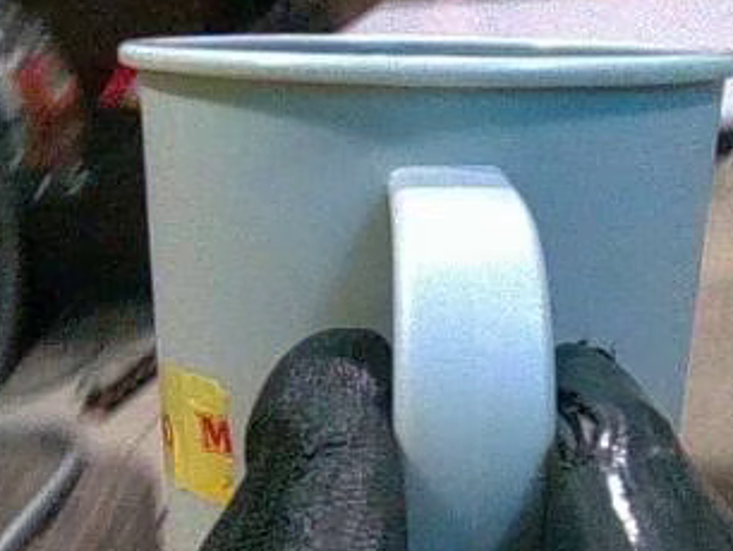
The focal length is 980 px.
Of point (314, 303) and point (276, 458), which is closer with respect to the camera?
point (276, 458)

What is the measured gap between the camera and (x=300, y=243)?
0.110 meters

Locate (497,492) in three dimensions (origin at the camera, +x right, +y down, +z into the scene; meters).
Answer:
(0.010, 0.017, 0.076)

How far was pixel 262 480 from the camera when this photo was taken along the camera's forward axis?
0.071 metres

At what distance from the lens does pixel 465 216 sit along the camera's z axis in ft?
0.278

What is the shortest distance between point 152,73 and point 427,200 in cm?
4.6

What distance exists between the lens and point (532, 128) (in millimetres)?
104

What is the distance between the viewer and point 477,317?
78mm

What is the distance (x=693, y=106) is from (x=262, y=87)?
50 millimetres

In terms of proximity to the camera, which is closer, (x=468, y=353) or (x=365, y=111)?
(x=468, y=353)

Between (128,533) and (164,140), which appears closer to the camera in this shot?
(164,140)

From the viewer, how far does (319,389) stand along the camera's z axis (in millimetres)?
78

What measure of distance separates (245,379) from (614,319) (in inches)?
1.77

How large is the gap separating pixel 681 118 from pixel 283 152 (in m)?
0.046

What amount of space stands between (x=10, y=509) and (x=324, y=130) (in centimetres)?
77.1

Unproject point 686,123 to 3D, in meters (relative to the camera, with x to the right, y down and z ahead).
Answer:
(0.038, -0.018, 0.115)

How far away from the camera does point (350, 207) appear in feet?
0.346

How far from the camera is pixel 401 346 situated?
7.7 cm

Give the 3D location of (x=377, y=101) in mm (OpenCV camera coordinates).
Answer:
(1, -18, 103)

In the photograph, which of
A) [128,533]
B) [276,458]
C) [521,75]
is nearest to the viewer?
[276,458]

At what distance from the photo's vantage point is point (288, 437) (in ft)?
0.241

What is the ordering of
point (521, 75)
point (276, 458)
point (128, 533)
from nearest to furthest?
1. point (276, 458)
2. point (521, 75)
3. point (128, 533)
